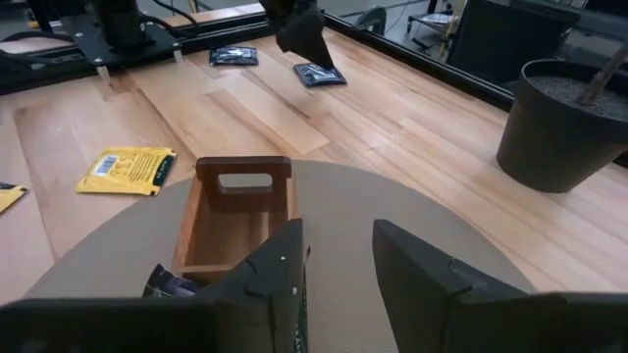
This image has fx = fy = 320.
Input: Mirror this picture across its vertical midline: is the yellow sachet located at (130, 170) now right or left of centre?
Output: right
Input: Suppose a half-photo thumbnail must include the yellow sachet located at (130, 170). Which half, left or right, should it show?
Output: left
